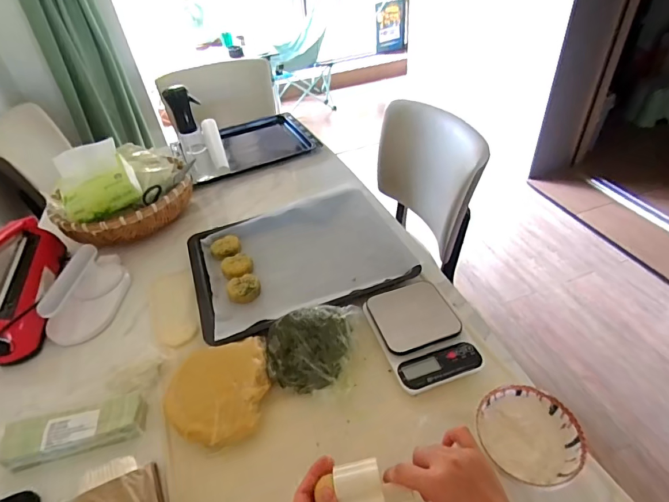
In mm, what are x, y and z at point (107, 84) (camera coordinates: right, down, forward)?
(-928, -680, 1655)

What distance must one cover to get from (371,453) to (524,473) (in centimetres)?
18.0

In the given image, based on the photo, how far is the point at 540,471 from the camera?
1.505 ft

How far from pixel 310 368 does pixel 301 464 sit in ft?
0.393

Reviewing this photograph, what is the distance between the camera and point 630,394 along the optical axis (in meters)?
1.285

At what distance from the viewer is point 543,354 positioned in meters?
1.447

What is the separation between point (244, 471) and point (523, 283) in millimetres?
1483

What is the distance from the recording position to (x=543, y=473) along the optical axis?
0.457m

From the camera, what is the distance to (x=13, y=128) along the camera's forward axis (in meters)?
1.326

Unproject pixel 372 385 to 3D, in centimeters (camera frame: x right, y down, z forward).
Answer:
(5.5, 19.6, 58.8)

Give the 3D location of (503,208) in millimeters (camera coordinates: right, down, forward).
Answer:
(841, -213, 2011)

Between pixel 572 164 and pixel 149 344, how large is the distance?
2370 mm

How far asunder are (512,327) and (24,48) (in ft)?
7.233

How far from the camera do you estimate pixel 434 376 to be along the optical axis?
576 millimetres

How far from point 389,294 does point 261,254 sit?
294 millimetres

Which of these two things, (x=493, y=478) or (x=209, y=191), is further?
(x=209, y=191)

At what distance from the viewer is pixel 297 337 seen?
0.587 m

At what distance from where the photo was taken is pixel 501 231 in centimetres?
191.5

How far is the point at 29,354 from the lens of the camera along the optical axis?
680 millimetres

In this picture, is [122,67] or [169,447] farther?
[122,67]

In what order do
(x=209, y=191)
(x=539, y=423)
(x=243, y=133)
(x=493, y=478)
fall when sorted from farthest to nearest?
(x=243, y=133) > (x=209, y=191) > (x=539, y=423) > (x=493, y=478)

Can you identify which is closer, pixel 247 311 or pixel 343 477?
pixel 343 477

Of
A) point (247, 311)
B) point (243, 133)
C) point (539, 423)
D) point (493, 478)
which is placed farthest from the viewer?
point (243, 133)
